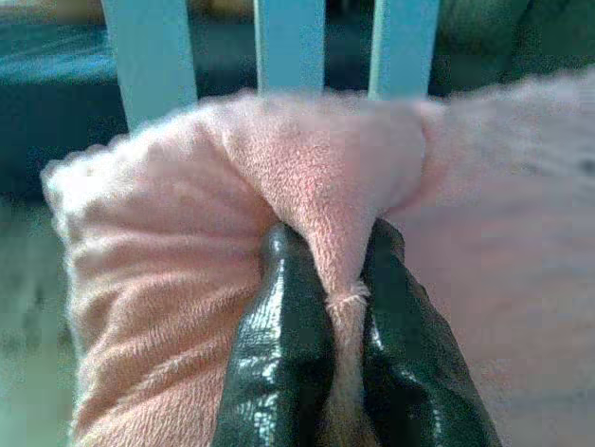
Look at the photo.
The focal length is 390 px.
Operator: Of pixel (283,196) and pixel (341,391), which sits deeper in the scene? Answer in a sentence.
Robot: I'd go with pixel (283,196).
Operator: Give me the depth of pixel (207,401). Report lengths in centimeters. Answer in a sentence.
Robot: It's about 8 cm away.
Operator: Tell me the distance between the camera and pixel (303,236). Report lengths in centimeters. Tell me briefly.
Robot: About 8 cm.
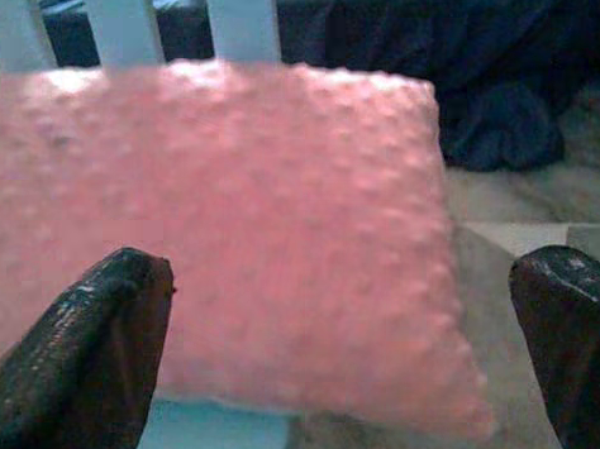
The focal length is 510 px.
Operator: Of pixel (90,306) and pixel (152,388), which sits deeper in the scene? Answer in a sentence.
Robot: I'd go with pixel (152,388).
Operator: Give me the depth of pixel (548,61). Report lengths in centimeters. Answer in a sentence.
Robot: It's about 78 cm away.
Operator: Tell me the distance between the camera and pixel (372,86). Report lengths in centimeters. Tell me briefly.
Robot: About 33 cm.
